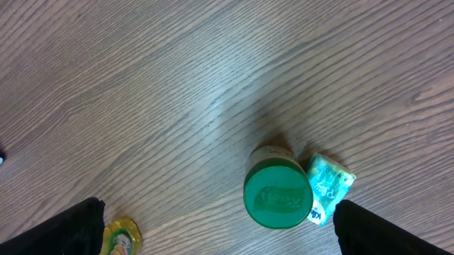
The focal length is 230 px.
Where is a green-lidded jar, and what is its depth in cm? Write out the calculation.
Location: (278, 190)
Edges: (244, 187), (310, 187)
Span in pixels = 310 - 244 = 66 px
Physical span: about 6.0 cm
Depth = focal length * physical span / span in pixels = 230 * 6.0 / 66 = 20.9 cm
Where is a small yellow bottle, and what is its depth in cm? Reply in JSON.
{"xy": [122, 237], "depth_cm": 31.2}
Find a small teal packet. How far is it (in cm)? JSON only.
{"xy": [331, 179], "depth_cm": 26.3}
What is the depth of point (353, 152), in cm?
28.1
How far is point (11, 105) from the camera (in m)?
0.330
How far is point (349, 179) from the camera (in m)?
0.260
